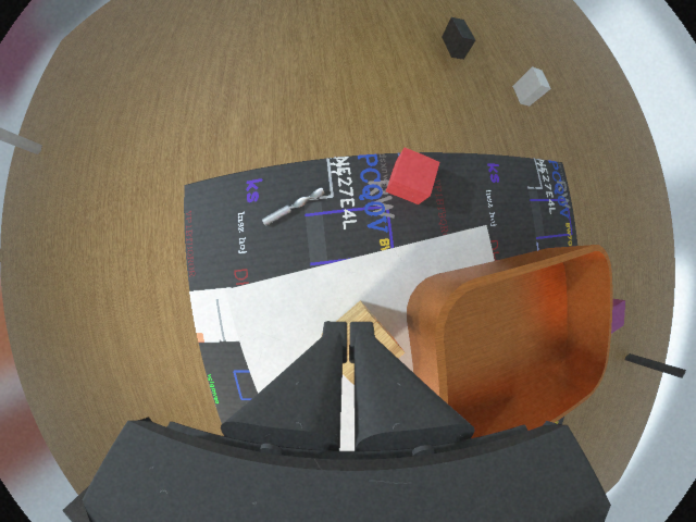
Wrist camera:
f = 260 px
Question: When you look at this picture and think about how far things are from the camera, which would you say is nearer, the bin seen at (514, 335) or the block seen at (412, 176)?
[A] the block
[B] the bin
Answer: A

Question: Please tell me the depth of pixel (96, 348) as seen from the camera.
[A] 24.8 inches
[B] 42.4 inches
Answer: B

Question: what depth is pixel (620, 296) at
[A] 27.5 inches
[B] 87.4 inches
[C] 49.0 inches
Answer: C

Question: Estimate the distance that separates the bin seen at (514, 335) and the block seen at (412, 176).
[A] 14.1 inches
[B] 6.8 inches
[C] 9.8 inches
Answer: C

